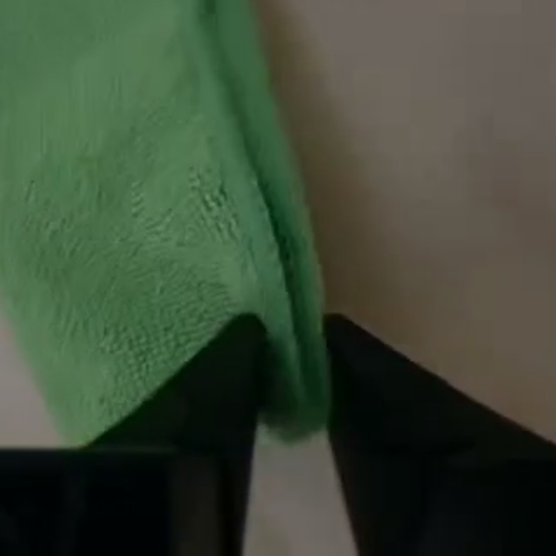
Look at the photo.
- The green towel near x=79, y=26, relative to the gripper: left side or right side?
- left
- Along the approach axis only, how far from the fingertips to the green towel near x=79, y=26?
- about 63 mm
